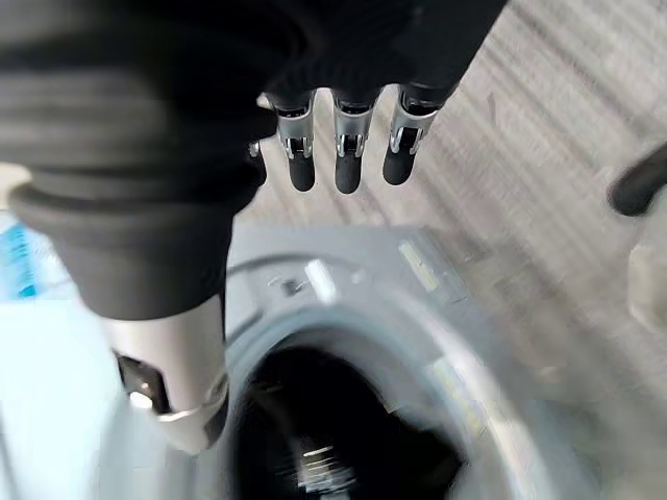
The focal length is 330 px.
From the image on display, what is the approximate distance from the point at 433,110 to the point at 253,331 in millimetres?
229

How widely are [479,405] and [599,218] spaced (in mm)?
348

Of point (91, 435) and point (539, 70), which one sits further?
point (539, 70)

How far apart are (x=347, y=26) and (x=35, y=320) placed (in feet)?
0.80

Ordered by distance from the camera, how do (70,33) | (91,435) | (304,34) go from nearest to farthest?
(70,33) < (304,34) < (91,435)

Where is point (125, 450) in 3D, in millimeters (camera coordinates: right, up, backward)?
(-113, -110, -196)

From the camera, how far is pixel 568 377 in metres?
0.56

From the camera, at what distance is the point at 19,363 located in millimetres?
189

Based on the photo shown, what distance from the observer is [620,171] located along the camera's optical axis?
48.7 centimetres

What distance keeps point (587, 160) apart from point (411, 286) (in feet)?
1.13

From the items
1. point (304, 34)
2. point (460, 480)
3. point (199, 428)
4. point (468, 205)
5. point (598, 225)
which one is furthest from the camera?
point (468, 205)

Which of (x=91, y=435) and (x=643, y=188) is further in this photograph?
(x=643, y=188)

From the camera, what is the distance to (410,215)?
2.364 feet

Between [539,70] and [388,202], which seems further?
[388,202]

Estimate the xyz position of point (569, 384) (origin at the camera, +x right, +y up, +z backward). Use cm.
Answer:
(43.0, -20.3, -56.2)

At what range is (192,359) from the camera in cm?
7.2

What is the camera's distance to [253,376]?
27.6cm

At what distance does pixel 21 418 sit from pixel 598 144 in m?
0.72

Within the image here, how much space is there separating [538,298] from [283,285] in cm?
48.3

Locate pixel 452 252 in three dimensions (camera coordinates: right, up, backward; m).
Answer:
(0.258, 0.025, -0.628)

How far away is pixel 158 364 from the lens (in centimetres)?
6.8

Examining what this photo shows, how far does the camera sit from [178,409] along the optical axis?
0.253 ft

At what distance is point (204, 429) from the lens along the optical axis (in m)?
0.09
